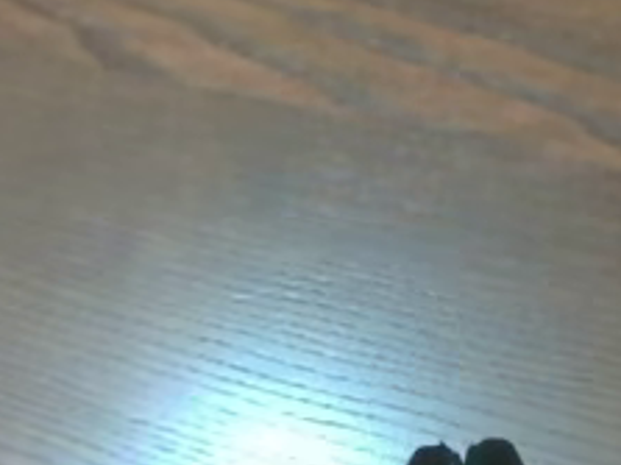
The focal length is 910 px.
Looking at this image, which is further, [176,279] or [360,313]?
[176,279]

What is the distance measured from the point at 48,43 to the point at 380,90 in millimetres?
123

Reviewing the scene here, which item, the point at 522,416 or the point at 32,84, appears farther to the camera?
the point at 32,84

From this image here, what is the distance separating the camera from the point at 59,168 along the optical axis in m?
0.330

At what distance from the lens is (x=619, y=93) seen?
0.850ft

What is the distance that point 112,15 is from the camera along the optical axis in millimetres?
320

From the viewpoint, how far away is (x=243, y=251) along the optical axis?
30.6cm

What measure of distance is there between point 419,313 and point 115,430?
115 millimetres

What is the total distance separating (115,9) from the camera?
320mm

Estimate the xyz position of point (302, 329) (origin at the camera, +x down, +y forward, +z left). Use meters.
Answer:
(0.031, 0.299, 0.001)

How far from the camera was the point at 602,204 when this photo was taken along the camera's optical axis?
26.2cm

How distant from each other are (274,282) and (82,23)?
0.373 ft

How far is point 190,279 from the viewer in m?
0.313

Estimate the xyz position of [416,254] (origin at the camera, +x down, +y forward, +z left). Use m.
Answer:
(0.007, 0.284, -0.034)

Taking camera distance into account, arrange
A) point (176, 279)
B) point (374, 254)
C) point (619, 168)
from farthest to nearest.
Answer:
1. point (176, 279)
2. point (374, 254)
3. point (619, 168)

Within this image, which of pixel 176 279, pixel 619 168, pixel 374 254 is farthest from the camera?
pixel 176 279

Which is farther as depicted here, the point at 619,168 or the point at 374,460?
the point at 374,460

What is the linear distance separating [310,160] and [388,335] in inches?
2.43

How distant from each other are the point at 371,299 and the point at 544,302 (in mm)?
55

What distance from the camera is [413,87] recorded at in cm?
28.2

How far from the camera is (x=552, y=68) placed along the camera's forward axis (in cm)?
26.6

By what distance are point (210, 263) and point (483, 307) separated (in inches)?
3.65

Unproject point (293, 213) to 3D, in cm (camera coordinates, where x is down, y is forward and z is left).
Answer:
(-0.7, 29.9, 0.4)
